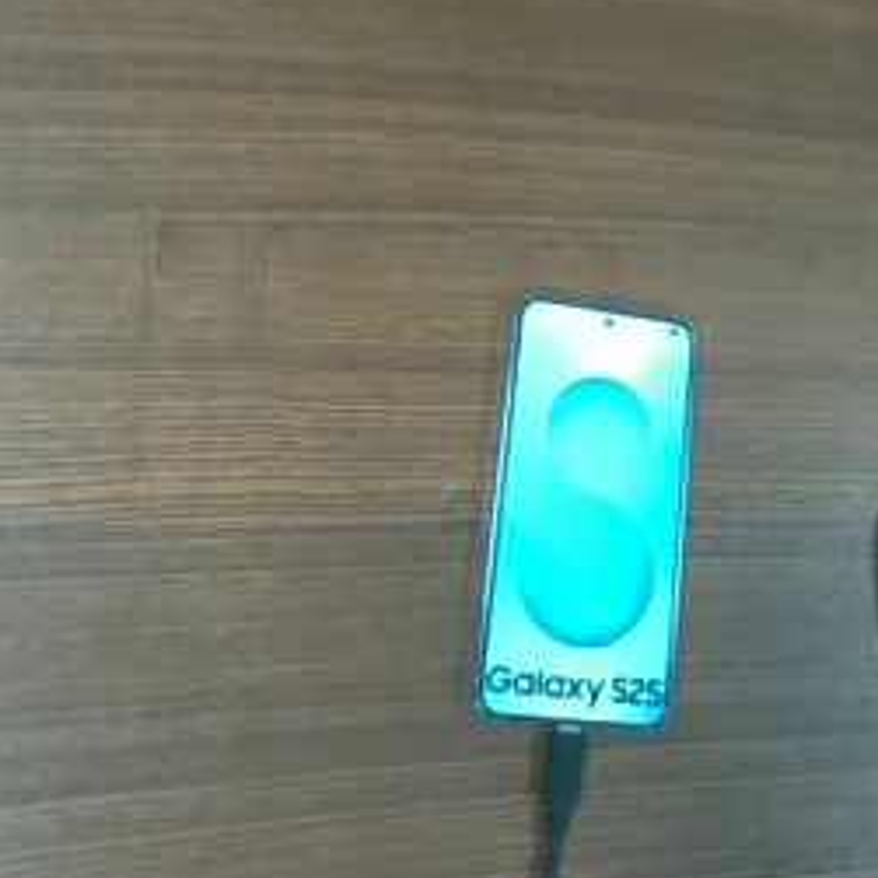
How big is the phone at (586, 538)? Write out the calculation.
Real size ~ 14.4 cm
Edges: (573, 722), (604, 311)
Apparent size = sqrt((604 - 573)**2 + (722 - 311)**2) = 412 px
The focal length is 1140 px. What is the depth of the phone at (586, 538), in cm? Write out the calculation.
Distance = focal length * real size / apparent size = 1140 * 14.4 / 412 = 39.8 cm
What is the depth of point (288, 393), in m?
0.390
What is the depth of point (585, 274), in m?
0.431
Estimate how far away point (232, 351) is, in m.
0.387
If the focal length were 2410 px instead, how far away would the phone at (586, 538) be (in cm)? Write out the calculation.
Distance = focal length * real size / apparent size = 2410 * 14.4 / 412 = 84.2 cm
